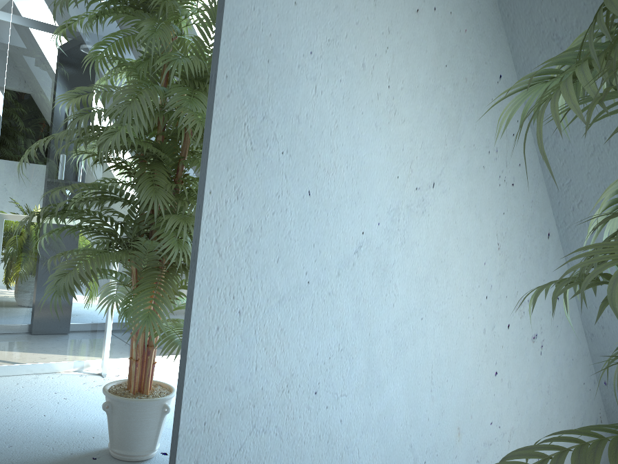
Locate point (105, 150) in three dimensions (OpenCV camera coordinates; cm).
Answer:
(-41, -16, 122)

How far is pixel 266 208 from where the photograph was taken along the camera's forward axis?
1448 mm

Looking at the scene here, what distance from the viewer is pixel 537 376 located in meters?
2.23

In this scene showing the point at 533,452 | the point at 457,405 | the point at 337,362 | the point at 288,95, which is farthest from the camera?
the point at 457,405

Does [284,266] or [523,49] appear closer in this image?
[284,266]

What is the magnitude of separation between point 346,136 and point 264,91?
0.27m

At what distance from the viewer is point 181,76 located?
1.31m

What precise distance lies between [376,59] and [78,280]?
93 cm

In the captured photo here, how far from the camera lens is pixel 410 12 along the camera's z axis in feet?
5.51

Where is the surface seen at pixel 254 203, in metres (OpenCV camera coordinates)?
(-0.13, -0.07, 1.43)

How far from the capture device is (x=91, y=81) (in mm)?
1193

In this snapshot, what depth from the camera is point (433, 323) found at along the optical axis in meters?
1.85

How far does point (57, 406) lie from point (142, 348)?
0.20 m

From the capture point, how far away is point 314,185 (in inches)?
60.2

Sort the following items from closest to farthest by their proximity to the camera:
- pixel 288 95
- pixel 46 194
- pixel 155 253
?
pixel 46 194
pixel 155 253
pixel 288 95

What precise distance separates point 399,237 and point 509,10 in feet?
2.63

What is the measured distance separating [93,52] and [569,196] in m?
1.62

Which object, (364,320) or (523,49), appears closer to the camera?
(364,320)

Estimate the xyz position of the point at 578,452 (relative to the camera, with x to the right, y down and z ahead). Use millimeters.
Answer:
(303, 248, 684)

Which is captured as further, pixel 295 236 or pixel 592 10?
pixel 592 10

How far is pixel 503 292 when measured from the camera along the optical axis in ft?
6.75

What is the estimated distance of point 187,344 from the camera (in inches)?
53.5

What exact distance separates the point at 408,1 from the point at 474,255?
0.80 metres
